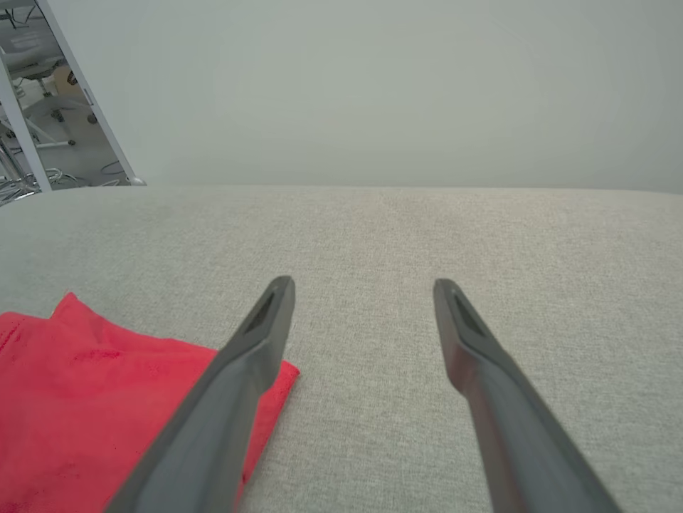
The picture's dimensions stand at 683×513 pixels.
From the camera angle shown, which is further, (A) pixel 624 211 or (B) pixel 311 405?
(A) pixel 624 211

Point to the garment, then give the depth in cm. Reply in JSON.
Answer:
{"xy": [60, 420], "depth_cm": 20.2}

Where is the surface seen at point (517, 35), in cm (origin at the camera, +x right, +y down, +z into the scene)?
(24.5, -30.8, 46.9)

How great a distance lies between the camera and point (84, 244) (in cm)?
40.8

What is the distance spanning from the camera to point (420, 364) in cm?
23.5

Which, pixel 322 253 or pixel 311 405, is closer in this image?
pixel 311 405

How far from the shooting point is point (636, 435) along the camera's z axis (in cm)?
18.6

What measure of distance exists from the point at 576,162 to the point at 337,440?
22.78 inches

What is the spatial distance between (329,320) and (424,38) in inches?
18.13

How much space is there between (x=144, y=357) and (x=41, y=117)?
2844mm

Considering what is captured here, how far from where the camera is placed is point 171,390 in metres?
0.222

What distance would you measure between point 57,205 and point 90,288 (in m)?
0.288

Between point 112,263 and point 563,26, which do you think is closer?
point 112,263

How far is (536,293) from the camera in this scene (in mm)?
271

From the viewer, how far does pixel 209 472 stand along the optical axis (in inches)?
2.32

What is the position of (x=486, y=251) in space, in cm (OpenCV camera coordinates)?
(13.4, -0.4, 31.8)

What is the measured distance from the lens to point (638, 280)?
10.75 inches

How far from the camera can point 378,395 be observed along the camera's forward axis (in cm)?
22.2
